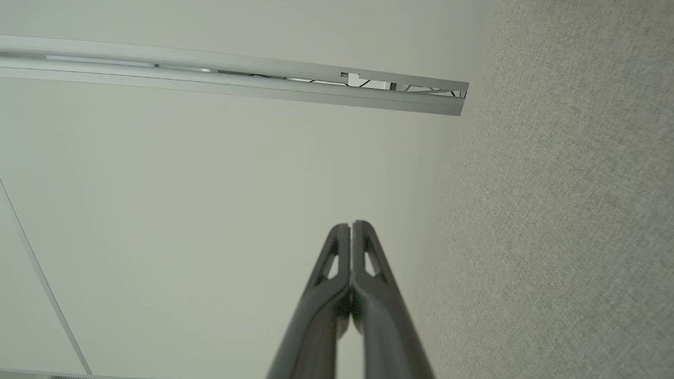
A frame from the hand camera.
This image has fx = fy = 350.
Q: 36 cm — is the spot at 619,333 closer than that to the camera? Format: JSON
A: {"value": true}
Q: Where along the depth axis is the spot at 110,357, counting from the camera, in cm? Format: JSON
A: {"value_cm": 106.0}
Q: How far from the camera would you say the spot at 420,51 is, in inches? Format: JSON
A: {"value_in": 25.7}
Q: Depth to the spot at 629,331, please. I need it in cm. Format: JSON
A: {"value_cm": 14.5}
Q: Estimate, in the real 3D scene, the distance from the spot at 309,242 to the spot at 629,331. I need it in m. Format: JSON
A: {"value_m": 0.743}
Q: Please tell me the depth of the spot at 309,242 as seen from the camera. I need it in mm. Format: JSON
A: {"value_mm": 857}
